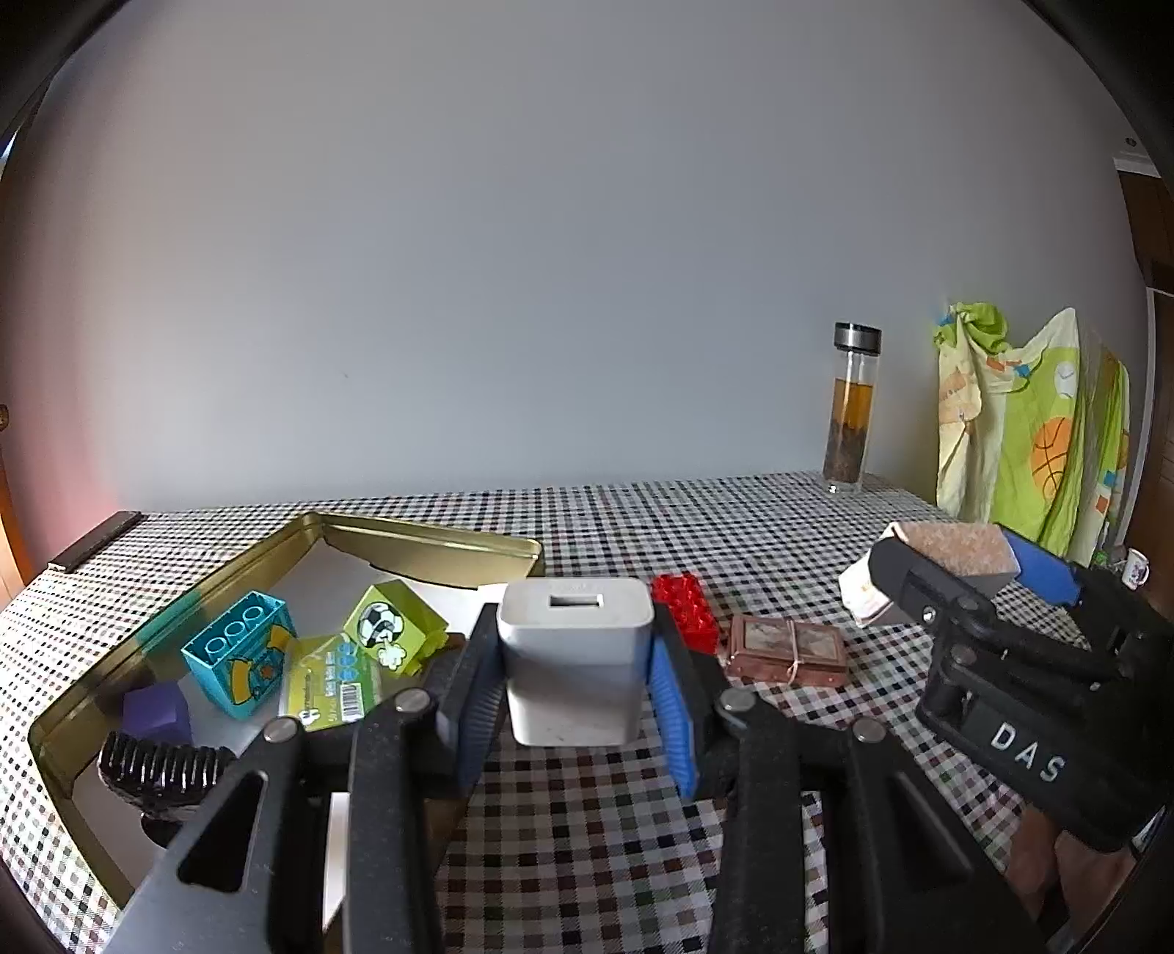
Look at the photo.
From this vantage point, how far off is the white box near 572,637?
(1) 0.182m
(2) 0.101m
(2) 0.101m
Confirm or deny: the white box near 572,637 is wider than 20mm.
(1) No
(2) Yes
(2) Yes
